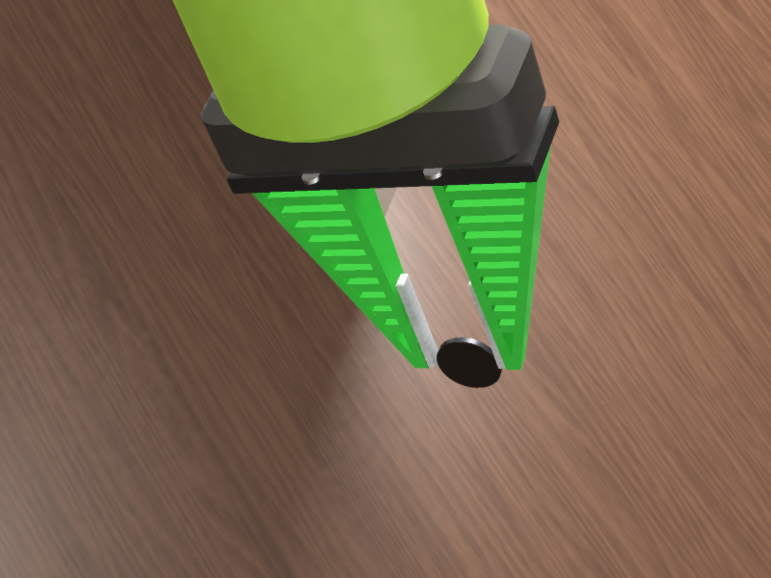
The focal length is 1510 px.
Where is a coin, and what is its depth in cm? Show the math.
Position in the image: (468, 362)
Edge pixels: (437, 352), (500, 373)
Apparent size = √((500 − 437)² + (373 − 352)²) = 66 px
Physical size ≈ 1.9 cm
Depth = focal length × physical size ÷ apparent size = 1510 × 1.9 ÷ 66 = 43.5 cm
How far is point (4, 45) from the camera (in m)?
1.481
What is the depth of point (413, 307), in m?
0.425
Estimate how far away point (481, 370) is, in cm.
43.6
